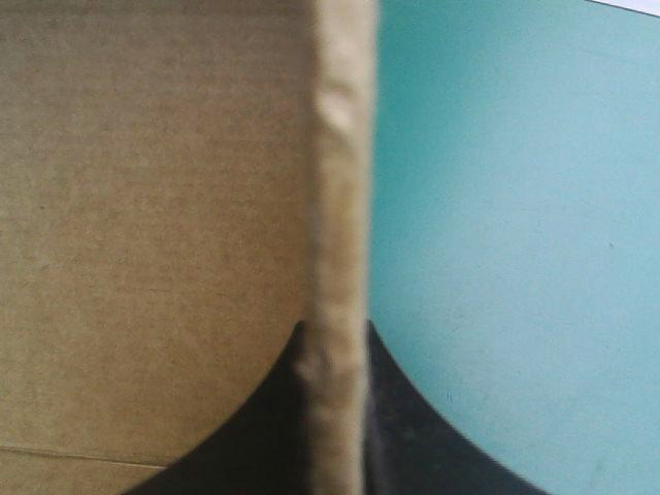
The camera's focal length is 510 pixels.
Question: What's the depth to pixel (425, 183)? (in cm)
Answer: 42.2

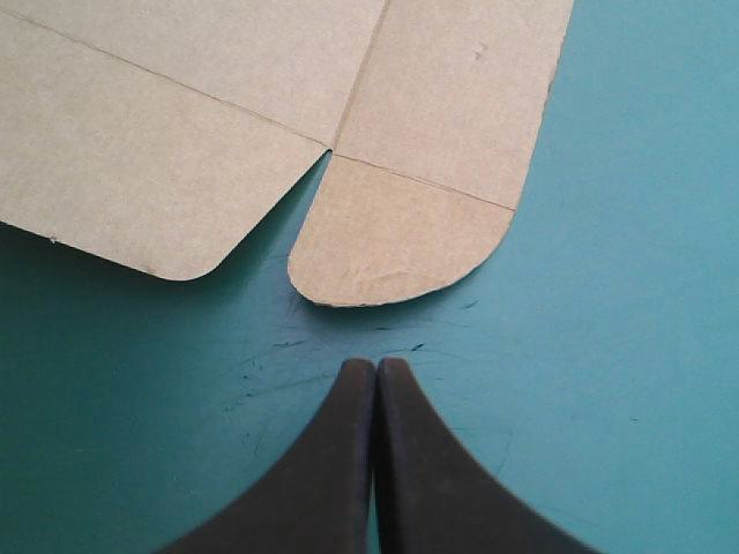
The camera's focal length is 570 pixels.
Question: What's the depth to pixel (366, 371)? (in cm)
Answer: 11.1

